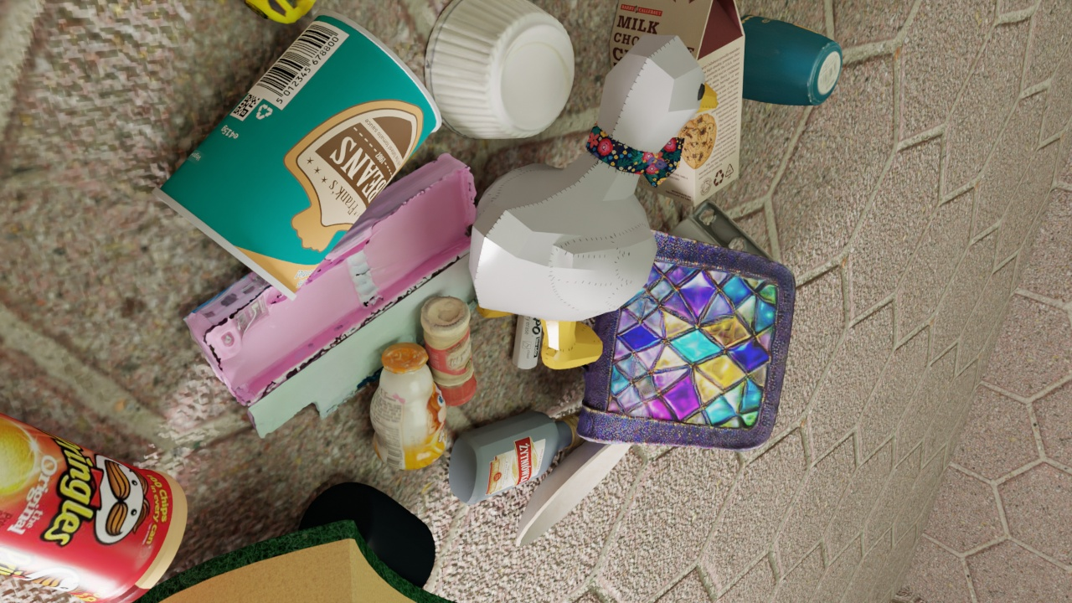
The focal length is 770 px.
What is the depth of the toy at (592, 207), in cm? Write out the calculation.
Edge pixels: (676, 35), (501, 311)
Real size ~ 25.1 cm
Size in the image = sqrt((676 - 501)**2 + (311 - 35)**2) = 327 px
Depth = focal length * real size / size in the image = 770 * 25.1 / 327 = 59.1 cm
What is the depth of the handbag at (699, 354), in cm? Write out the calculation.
Edge pixels: (709, 245), (671, 445)
Real size ~ 20.1 cm
Size in the image = sqrt((709 - 671)**2 + (445 - 245)**2) = 204 px
Depth = focal length * real size / size in the image = 770 * 20.1 / 204 = 75.9 cm
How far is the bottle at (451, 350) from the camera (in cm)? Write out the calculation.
Edge pixels: (444, 296), (452, 406)
Real size ~ 9.3 cm
Size in the image = sqrt((452 - 444)**2 + (406 - 296)**2) = 110 px
Depth = focal length * real size / size in the image = 770 * 9.3 / 110 = 65.1 cm
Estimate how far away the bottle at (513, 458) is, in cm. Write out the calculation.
Edge pixels: (448, 476), (576, 424)
Real size ~ 14.3 cm
Size in the image = sqrt((576 - 448)**2 + (476 - 424)**2) = 138 px
Depth = focal length * real size / size in the image = 770 * 14.3 / 138 = 79.8 cm
